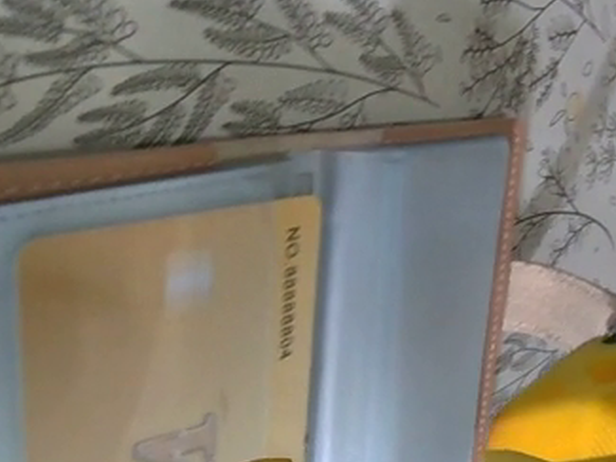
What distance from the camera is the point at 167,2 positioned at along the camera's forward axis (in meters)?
0.114

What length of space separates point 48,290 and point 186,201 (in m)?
0.024

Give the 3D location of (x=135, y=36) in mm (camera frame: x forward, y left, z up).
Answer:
(111, 25, 29)

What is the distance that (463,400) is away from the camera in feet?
0.632

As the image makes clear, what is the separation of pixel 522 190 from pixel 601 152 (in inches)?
2.28

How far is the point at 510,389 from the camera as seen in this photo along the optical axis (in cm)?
23.4

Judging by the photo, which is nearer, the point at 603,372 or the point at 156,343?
the point at 156,343

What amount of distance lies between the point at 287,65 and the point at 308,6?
0.45 inches

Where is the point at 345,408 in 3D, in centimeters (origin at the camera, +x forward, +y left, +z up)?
(15.1, -0.8, -3.6)

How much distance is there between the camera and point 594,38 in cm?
22.2

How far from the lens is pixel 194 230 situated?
4.45 inches

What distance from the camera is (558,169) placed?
0.225 metres

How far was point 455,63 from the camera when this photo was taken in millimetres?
171

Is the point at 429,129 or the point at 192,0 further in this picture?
the point at 429,129

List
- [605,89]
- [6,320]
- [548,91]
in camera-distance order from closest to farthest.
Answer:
[6,320], [548,91], [605,89]

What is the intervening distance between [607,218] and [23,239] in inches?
8.76

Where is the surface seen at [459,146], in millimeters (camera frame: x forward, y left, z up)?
(164, -34, 19)

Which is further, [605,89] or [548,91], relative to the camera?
[605,89]

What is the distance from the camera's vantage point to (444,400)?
18.2 cm

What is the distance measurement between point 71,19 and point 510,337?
166mm

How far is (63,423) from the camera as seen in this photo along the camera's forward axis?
4.12 inches

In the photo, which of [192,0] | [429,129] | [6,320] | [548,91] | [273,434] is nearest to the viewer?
[6,320]

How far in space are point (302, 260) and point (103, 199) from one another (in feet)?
0.130
